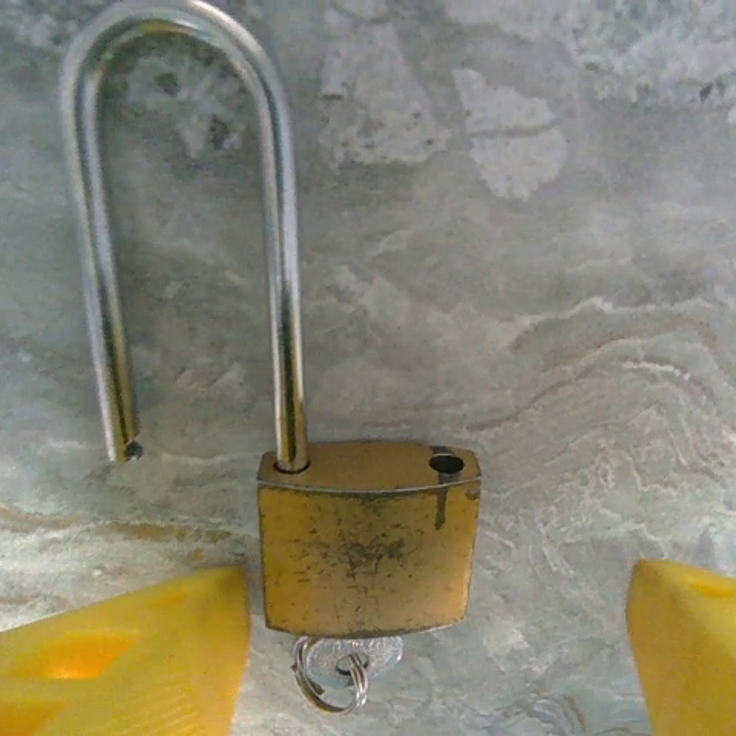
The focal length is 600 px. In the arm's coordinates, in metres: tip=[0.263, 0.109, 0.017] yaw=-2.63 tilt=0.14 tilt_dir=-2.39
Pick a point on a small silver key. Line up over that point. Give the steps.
Small silver key: pixel (342, 661)
Going straight down, the gripper lands at: (439, 595)
Offset right in the picture ≈ -0.016 m
Offset up in the picture ≈ -0.017 m
Picture right, in the arm's axes = (cos(yaw), sin(yaw)) = (cos(-2.63), sin(-2.63)) = (-0.872, -0.490)
Picture up, in the arm's axes = (-sin(yaw), cos(yaw)) = (0.490, -0.872)
Move = offset right · picture right + offset up · picture up = -0.016 · (-0.872, -0.490) + (-0.017) · (0.490, -0.872) = (0.006, 0.023) m
Goal = tip + move = (0.263, 0.109) + (0.006, 0.023) = (0.269, 0.132) m
Length of the move = √(0.006² + 0.023²) = 0.024 m
Lined up before moving (within 0.02 m)? 0.024 ≥ 0.02, so no
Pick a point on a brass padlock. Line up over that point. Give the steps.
Brass padlock: pixel (367, 537)
Going straight down, the gripper lands at: (439, 595)
Offset right in the picture ≈ -0.011 m
Offset up in the picture ≈ 0.018 m
Picture right, in the arm's axes = (cos(yaw), sin(yaw)) = (cos(-2.63), sin(-2.63)) = (-0.872, -0.490)
Picture up, in the arm's axes = (-sin(yaw), cos(yaw)) = (0.490, -0.872)
Move = offset right · picture right + offset up · picture up = -0.011 · (-0.872, -0.490) + 0.018 · (0.490, -0.872) = (0.018, -0.010) m
Goal = tip + move = (0.263, 0.109) + (0.018, -0.010) = (0.281, 0.099) m
Length of the move = √(0.018² + (-0.010)²) = 0.021 m
Lined up before moving (within 0.02 m)? 0.021 ≥ 0.02, so no
